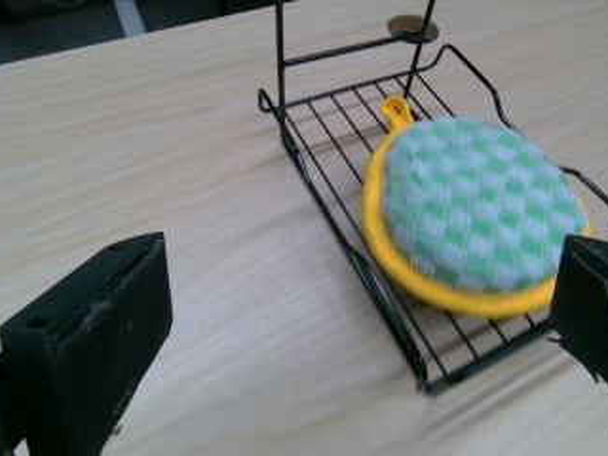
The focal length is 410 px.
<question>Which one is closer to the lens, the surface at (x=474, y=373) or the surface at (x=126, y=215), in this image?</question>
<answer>the surface at (x=474, y=373)</answer>
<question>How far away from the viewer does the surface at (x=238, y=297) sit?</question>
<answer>9.4 inches</answer>
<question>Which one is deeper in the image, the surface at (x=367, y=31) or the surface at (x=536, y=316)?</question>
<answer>the surface at (x=367, y=31)</answer>
